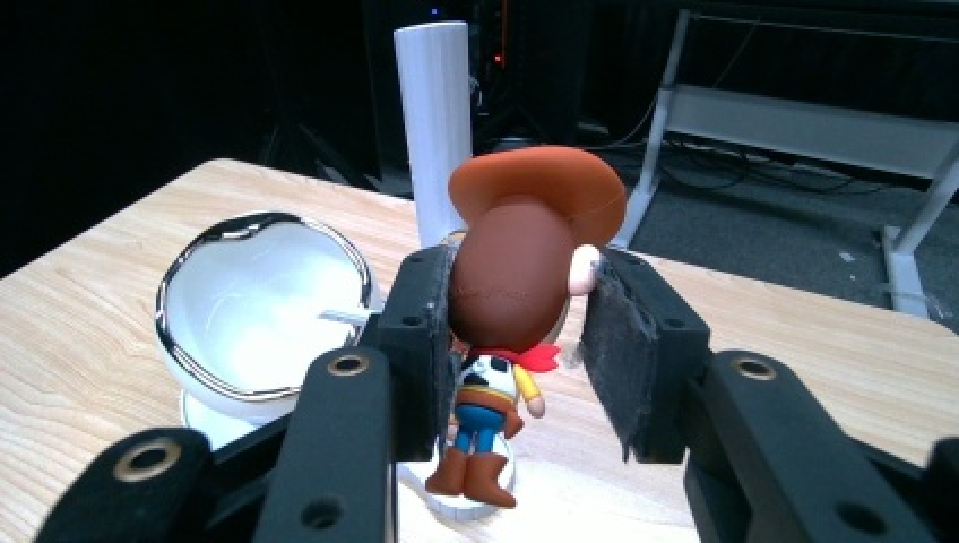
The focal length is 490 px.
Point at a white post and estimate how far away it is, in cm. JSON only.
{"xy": [435, 121], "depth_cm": 12.8}
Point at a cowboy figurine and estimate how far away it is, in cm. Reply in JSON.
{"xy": [514, 295], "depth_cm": 9.5}
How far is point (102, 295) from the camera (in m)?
0.444
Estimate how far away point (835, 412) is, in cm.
32.9
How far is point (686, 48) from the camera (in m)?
1.380
